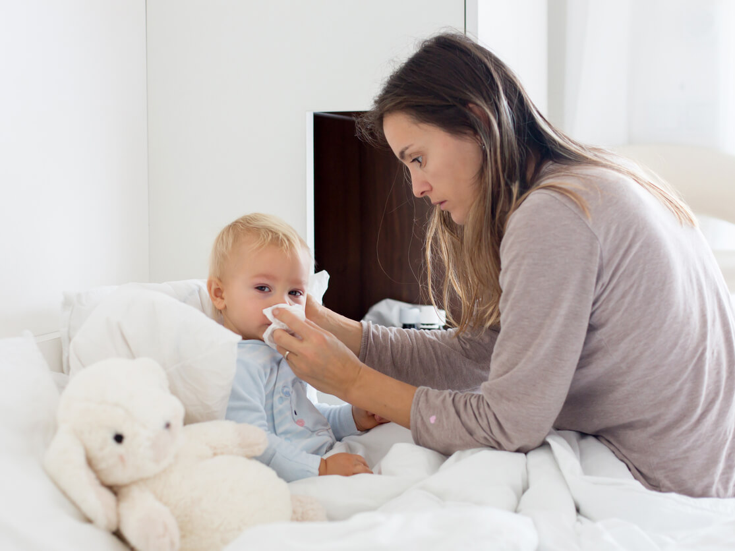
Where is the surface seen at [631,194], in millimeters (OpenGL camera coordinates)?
(396, 121, -922)

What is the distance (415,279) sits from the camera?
220cm

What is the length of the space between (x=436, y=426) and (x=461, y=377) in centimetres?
35

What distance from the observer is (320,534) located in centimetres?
62

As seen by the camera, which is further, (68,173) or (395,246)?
(395,246)

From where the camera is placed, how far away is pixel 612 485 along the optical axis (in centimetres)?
80

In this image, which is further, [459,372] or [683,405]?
[459,372]

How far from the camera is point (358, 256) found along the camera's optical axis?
2174mm

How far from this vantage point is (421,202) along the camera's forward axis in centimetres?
211

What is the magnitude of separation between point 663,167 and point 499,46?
0.90 m

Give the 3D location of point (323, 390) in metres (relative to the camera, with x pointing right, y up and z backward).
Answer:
(-0.08, -0.20, -1.07)

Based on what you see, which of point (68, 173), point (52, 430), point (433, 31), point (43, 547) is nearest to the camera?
point (43, 547)

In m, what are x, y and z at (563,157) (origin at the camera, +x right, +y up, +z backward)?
(0.34, 0.20, -1.07)

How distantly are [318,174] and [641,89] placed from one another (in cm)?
157

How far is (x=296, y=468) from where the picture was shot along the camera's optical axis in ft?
3.04

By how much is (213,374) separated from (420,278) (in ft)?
4.38

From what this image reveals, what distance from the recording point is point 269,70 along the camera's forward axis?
1932mm

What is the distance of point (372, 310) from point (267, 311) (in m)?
1.12

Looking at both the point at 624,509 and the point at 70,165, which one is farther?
the point at 70,165

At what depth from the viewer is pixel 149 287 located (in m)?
1.22

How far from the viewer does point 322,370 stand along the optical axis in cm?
104

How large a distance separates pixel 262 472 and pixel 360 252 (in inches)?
57.5

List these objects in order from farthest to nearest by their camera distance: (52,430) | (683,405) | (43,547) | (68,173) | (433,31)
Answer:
(433,31) > (68,173) > (683,405) > (52,430) > (43,547)
